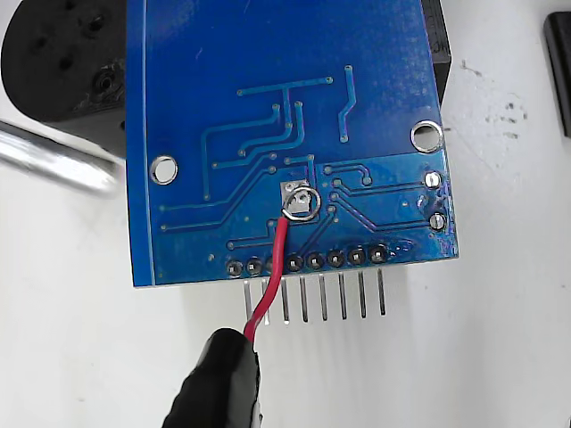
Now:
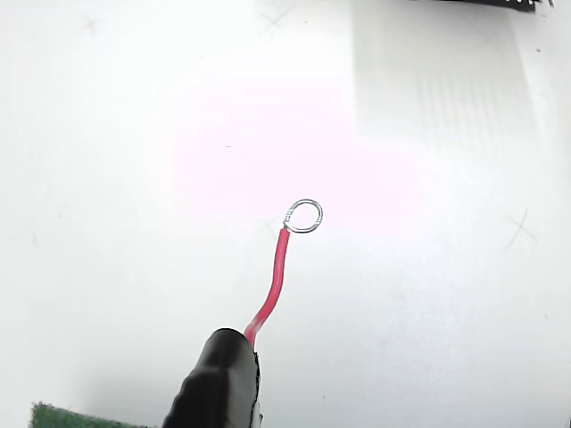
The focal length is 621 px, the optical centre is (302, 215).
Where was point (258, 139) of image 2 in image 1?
[100, 393]
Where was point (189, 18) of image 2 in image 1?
[7, 228]
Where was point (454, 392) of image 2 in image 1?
out of view
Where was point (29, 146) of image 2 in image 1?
out of view
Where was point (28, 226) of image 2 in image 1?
out of view
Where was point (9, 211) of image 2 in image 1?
out of view
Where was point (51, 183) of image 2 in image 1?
out of view
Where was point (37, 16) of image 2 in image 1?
out of view
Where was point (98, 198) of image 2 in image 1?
out of view
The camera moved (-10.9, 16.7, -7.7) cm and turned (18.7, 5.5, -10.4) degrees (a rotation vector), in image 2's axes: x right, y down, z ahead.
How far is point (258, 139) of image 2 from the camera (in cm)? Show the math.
Match in image 1: (100, 393)
Lens distortion: too large to triangulate
Estimated depth ~ 27.8 cm
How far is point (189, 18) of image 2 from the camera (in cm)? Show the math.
Match in image 1: (7, 228)
Lens distortion: too large to triangulate
Estimated depth ~ 31.3 cm
